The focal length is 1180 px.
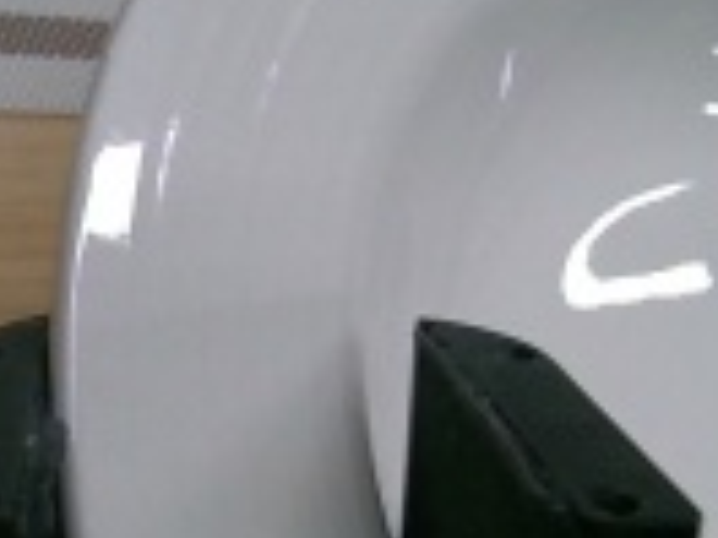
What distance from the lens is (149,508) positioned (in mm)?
86

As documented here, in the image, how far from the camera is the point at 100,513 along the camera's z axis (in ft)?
0.278

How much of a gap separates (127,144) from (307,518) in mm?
35

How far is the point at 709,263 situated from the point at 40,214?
9.9 cm

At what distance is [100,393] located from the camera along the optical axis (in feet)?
0.292

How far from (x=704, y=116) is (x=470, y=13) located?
0.193 feet

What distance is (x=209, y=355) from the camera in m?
0.095

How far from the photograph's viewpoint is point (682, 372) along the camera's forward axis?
171 mm

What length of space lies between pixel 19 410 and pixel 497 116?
0.088 meters

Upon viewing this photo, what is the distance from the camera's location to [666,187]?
0.591 ft

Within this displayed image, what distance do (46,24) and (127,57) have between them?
4.60 inches

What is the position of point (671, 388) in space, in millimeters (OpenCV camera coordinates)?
(41, 16, 169)

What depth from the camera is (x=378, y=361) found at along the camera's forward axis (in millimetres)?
116

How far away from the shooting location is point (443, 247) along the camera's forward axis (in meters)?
0.146

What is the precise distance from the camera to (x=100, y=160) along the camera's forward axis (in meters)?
0.098

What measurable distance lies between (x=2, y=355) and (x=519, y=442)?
0.133 ft

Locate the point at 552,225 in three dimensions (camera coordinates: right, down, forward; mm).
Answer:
(25, -6, 168)

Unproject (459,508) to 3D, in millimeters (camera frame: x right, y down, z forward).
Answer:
(7, 18, 88)
